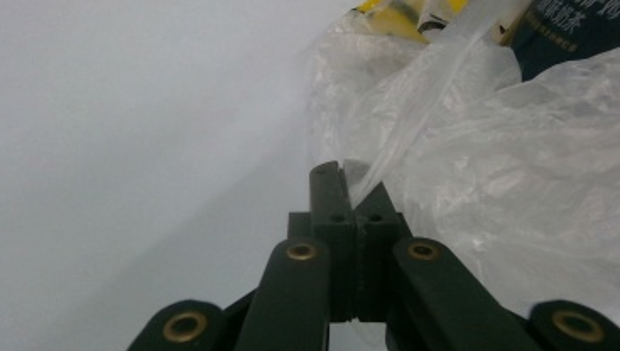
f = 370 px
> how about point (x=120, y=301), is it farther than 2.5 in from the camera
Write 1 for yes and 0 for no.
1
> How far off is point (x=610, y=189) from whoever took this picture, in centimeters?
14.2 cm
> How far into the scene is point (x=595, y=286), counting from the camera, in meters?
0.133 m
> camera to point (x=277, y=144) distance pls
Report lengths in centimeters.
17.7 cm
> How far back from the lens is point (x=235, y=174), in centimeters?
16.3 cm
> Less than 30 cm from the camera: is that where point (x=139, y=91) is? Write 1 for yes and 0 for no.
1
